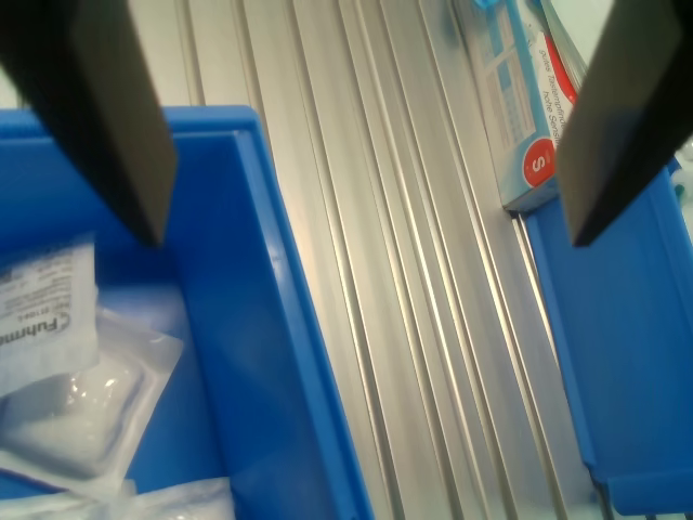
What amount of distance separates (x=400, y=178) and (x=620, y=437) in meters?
0.23

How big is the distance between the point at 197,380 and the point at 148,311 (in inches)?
1.77

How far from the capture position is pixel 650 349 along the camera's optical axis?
414 millimetres

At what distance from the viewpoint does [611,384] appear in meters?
0.44

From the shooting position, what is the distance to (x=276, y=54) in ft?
1.51

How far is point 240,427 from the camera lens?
315mm

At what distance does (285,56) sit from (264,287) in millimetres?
247

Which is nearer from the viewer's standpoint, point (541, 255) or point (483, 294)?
point (483, 294)

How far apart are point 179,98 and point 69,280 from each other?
0.540ft

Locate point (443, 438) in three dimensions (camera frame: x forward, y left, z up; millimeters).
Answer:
(411, -60, -115)

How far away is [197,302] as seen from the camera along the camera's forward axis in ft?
1.13

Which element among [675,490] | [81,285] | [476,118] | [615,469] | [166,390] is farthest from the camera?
[476,118]

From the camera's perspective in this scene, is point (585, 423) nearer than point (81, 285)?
No

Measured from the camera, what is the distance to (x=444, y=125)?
1.682ft

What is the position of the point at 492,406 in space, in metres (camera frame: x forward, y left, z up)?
(0.437, -0.096, -0.101)

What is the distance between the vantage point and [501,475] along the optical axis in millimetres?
422

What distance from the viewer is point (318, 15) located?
493mm

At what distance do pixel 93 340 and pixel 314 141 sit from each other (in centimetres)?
22.7

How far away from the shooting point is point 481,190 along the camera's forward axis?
0.51 meters

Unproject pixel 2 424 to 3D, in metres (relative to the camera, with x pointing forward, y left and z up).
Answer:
(0.287, 0.148, -0.074)

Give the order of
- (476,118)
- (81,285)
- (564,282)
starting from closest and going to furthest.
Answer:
(81,285)
(564,282)
(476,118)

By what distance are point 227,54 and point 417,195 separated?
16.2 cm

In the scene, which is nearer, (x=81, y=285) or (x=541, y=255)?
(x=81, y=285)
